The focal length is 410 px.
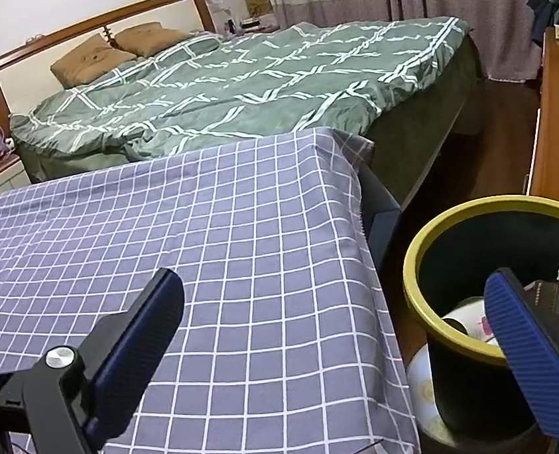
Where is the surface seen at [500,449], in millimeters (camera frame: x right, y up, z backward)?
(276, -312, -428)

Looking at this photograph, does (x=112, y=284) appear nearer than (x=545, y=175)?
Yes

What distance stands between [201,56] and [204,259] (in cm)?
217.7

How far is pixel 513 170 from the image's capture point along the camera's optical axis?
1711 millimetres

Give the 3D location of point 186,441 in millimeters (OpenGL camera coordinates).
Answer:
(-65, -144, -240)

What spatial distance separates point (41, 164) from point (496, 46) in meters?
2.944

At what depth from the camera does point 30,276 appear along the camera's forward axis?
1.439ft

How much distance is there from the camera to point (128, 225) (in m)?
0.490

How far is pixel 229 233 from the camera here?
1.387ft

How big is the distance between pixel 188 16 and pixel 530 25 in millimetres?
2595

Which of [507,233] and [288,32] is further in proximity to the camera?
[288,32]

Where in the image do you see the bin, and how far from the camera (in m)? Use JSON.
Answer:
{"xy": [510, 256], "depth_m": 0.443}

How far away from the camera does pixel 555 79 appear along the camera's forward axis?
39.10 inches

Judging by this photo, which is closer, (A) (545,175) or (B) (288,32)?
(A) (545,175)

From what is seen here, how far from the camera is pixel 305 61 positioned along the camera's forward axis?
1645mm

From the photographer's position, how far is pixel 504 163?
177.3 centimetres

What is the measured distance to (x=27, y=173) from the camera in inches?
76.03

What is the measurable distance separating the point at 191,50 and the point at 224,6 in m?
1.091
